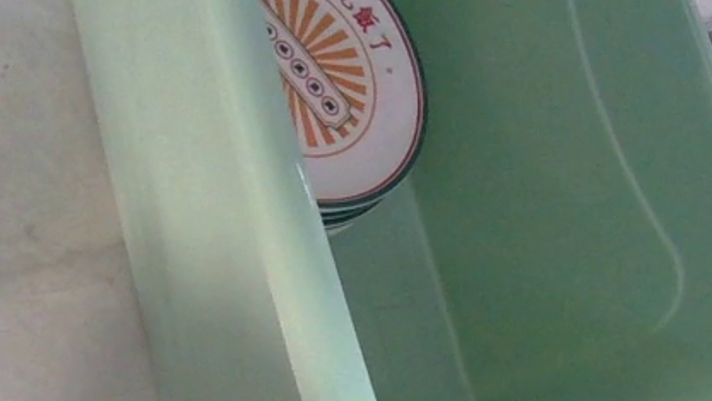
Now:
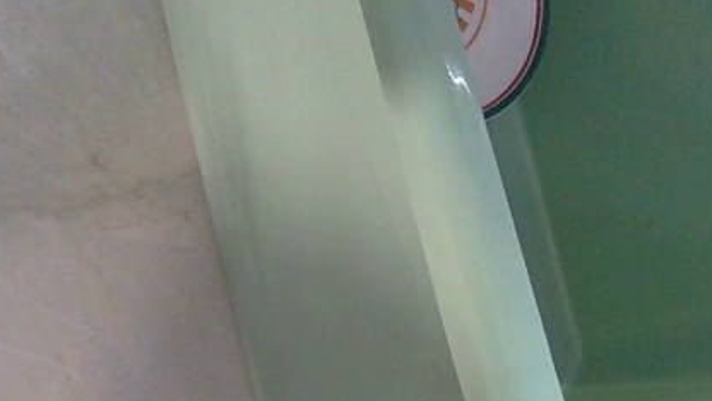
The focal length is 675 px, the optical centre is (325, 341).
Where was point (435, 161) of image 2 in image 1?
[278, 231]
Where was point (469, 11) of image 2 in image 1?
[360, 109]
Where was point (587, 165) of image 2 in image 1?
[470, 238]
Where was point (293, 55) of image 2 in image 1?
[192, 149]
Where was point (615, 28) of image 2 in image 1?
[484, 124]
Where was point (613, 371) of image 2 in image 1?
out of view
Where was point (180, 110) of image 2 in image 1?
[107, 190]
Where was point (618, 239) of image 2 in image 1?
[498, 301]
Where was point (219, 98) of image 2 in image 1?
[139, 181]
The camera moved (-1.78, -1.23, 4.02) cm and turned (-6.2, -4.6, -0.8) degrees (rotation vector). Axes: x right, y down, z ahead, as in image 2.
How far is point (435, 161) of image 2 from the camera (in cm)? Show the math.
Match in image 1: (278, 231)
Lens distortion: small
Corrected for the turn = (278, 231) rotated by (6.2, 4.6, 0.8) degrees = (334, 154)
Shift in x = 334 - 435 = -101 px
Pixels from centre = 334 - 325 = 9 px
Depth = (focal length * move right - pixels from centre * move ahead) / shift = (675 * (-1.78) - 9 * 4.02) / (-101) = (-1201.5 - 36.18) / (-101) = -1237.68 / (-101) = 12.3 cm
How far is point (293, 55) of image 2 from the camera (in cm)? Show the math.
Match in image 1: (192, 149)
Lens distortion: small
Corrected for the turn = (192, 149) rotated by (6.2, 4.6, 0.8) degrees = (247, 69)
Shift in x = 247 - 293 = -46 px
Pixels from centre = 247 - 325 = -78 px
Depth = (focal length * move right - pixels from centre * move ahead) / shift = (675 * (-1.78) - (-78) * 4.02) / (-46) = (-1201.5 - (-313.56)) / (-46) = -887.94 / (-46) = 19.3 cm
